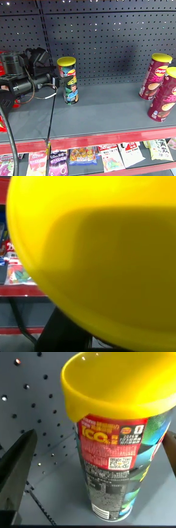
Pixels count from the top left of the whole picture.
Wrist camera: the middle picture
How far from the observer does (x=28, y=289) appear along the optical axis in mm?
684

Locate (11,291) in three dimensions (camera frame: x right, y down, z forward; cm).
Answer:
(-24.8, 9.0, 68.1)

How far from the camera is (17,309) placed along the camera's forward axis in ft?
3.386

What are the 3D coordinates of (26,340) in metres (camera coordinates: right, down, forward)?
(-0.297, 0.378, 1.010)

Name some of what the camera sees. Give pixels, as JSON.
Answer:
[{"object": "round yellow lid", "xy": [153, 250]}]

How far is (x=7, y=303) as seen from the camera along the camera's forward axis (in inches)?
40.99

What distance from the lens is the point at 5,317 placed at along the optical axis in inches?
39.93

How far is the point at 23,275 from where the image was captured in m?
0.679

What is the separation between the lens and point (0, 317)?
1.013m

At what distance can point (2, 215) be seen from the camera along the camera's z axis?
2.499 ft

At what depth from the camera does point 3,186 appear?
12.23 inches
